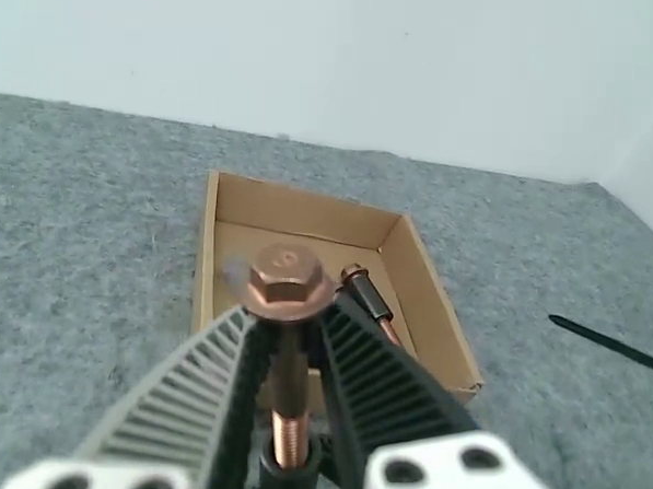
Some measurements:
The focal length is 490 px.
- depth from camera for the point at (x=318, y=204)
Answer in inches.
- 15.6 in.
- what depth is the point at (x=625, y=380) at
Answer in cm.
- 41.4 cm.
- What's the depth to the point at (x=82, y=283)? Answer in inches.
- 11.5 in.
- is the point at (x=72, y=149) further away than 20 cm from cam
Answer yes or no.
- Yes.
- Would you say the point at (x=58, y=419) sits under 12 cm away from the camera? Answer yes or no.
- No.
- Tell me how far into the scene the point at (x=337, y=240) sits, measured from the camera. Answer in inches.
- 16.8 in.
